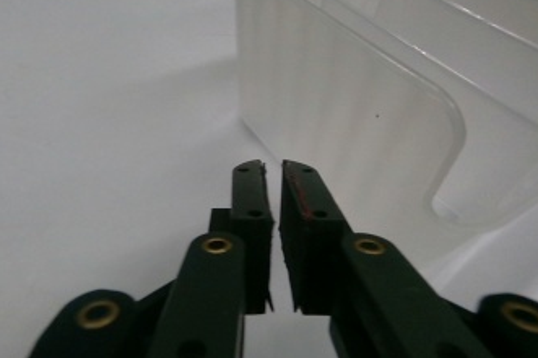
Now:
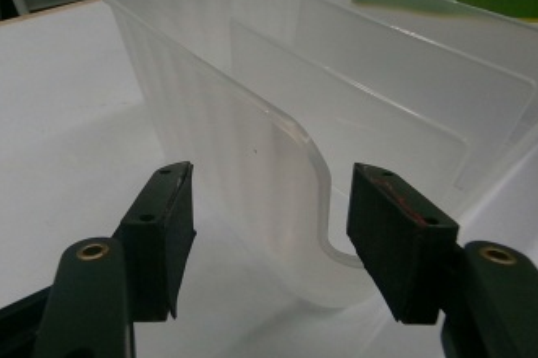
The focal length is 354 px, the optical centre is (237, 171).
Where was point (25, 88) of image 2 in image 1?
[163, 12]
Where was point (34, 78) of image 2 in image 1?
[169, 6]
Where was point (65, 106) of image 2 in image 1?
[203, 32]
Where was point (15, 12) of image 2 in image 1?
out of view
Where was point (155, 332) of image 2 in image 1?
hidden
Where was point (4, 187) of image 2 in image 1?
[168, 86]
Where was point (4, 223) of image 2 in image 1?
[176, 112]
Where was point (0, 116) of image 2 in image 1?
[149, 32]
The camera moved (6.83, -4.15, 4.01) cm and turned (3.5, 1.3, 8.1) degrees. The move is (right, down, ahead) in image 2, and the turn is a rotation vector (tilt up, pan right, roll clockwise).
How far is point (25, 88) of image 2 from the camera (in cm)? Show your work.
Same point in image 1: (163, 12)
Lens distortion: small
With the camera's turn undone = (163, 12) rotated by (-3.5, -1.3, -8.1) degrees = (137, 49)
Disparity in x = 137 − 25 = 112 px
Pixels from centre = 137 − 237 = -100 px
Depth = (focal length × move right − pixels from centre × move ahead) ÷ disparity = (354 × 6.83 − (-100) × 4.01) ÷ 112 = (2417.82 − (-401)) ÷ 112 = 2818.82 ÷ 112 = 25.2 cm
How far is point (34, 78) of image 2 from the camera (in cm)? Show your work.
Same point in image 1: (169, 6)
Lens distortion: small
With the camera's turn undone = (169, 6) rotated by (-3.5, -1.3, -8.1) degrees = (142, 42)
Disparity in x = 142 − 34 = 108 px
Pixels from centre = 142 − 237 = -95 px
Depth = (focal length × move right − pixels from centre × move ahead) ÷ disparity = (354 × 6.83 − (-95) × 4.01) ÷ 108 = (2417.82 − (-380.95)) ÷ 108 = 2798.77 ÷ 108 = 25.9 cm
